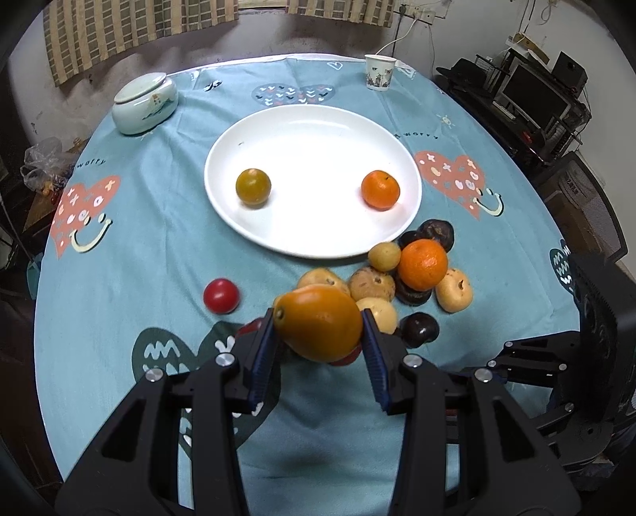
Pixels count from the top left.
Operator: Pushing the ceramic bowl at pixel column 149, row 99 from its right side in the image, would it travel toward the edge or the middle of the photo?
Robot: the edge
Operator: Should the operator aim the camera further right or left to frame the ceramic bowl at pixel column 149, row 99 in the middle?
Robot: left
